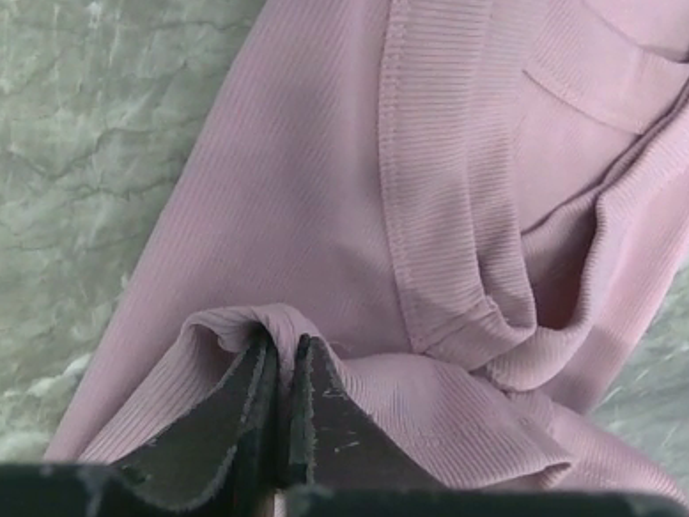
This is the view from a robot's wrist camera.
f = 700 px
Of the spot at pixel <510, 181> and the spot at pixel <20, 80>, which sits deeper in the scene?
A: the spot at pixel <510, 181>
B: the spot at pixel <20, 80>
A
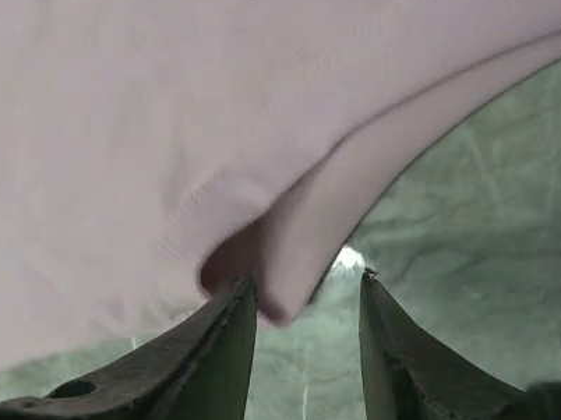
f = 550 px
Of the spot at pixel <330, 18> and the spot at pixel <32, 59>, which sits deeper in the scene?
A: the spot at pixel <32, 59>
B: the spot at pixel <330, 18>
A
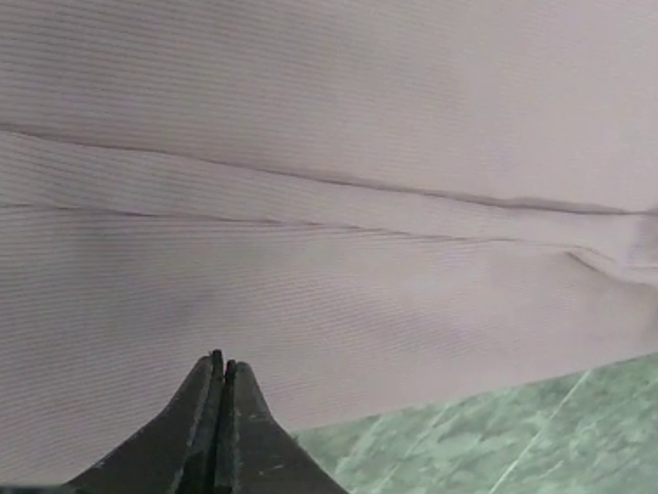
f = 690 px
Of the spot at pixel <315, 70> and the spot at pixel <407, 409>, which sits deeper in the scene?
A: the spot at pixel <407, 409>
B: the spot at pixel <315, 70>
A
